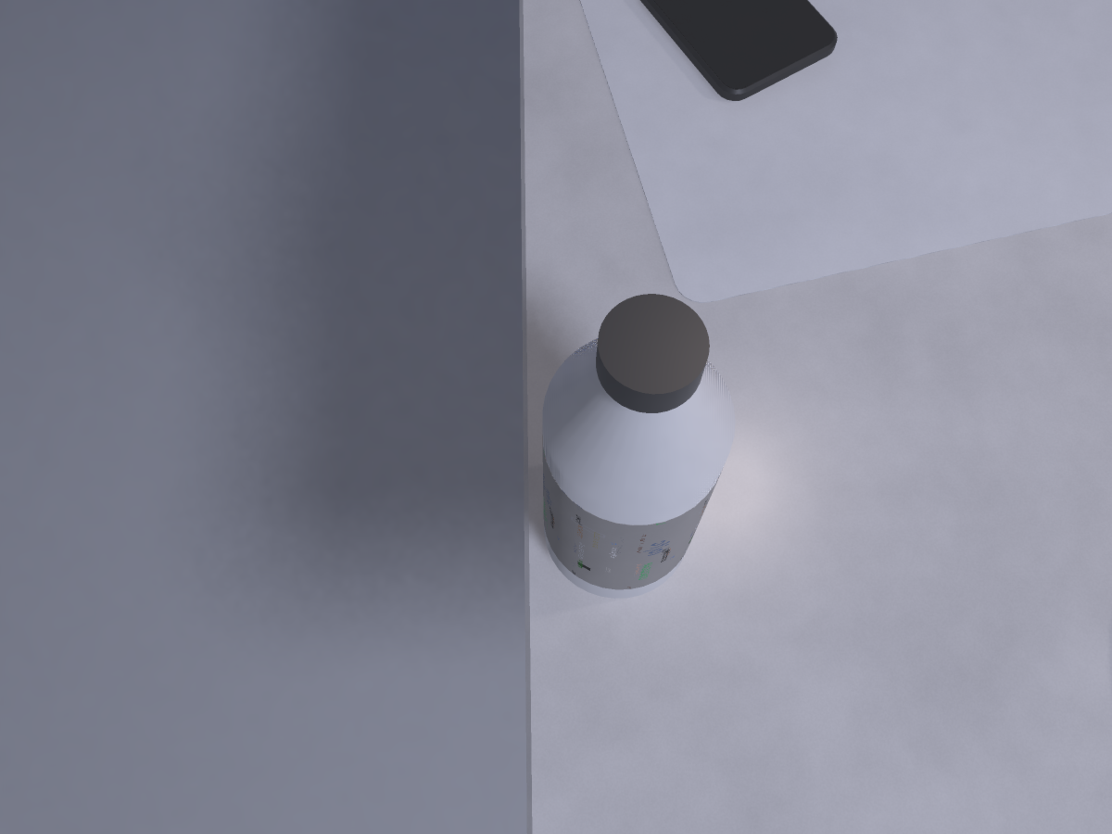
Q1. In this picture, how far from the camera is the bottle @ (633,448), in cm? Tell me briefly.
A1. Around 30.7 cm.

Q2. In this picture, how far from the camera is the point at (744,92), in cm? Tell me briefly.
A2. Around 52.0 cm.

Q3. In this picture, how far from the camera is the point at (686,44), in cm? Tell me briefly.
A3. Around 53.0 cm.

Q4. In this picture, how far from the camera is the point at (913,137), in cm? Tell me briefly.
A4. Around 51.8 cm.

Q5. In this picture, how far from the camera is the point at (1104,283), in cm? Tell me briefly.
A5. Around 48.9 cm.

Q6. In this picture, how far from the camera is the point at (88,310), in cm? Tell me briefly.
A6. Around 138.9 cm.

